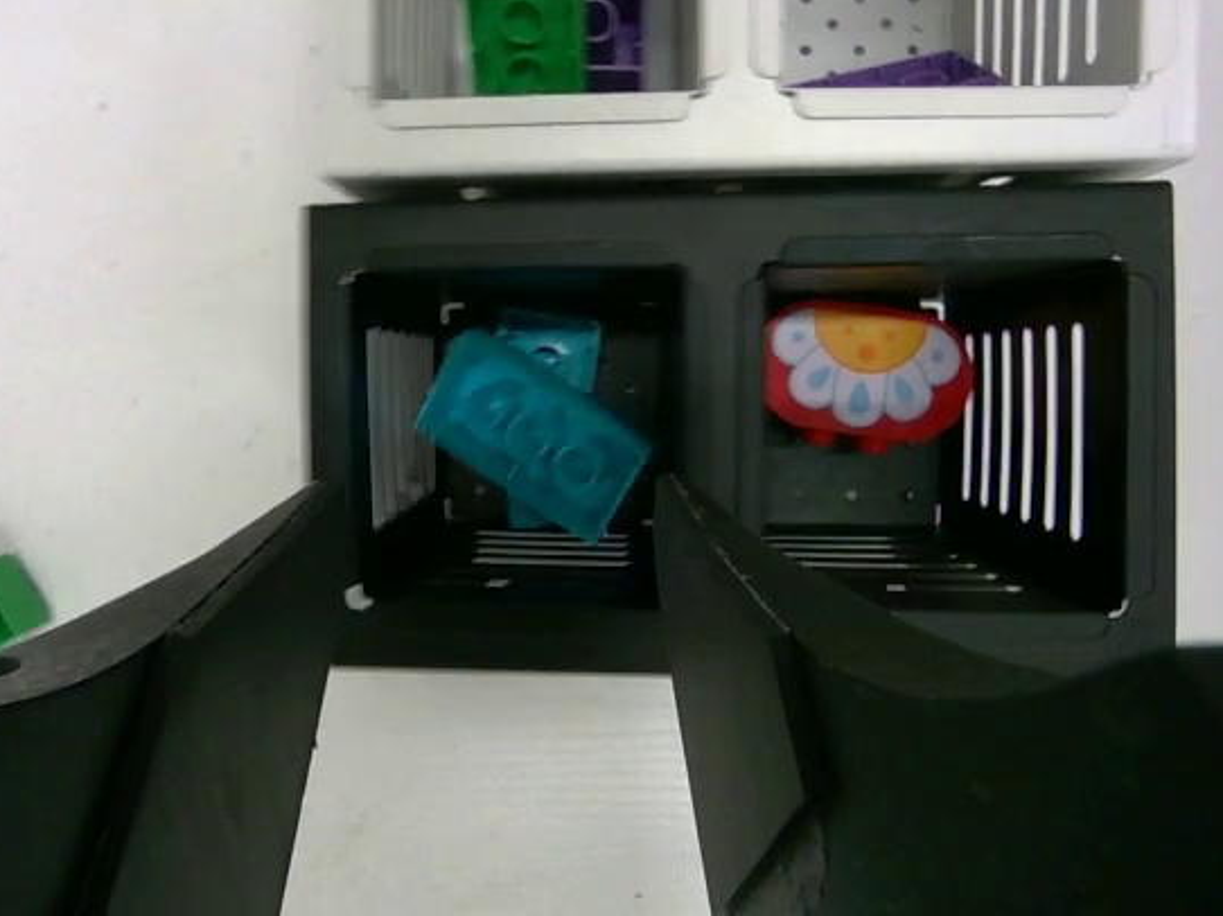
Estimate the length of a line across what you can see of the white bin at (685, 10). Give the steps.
True size ≈ 18.4 cm
Edge pixels: (323, 10), (1194, 10)
Size in the image = 1194 − 323 = 871 px
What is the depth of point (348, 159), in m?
0.20
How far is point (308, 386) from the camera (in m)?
0.20
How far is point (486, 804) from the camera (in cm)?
33.2
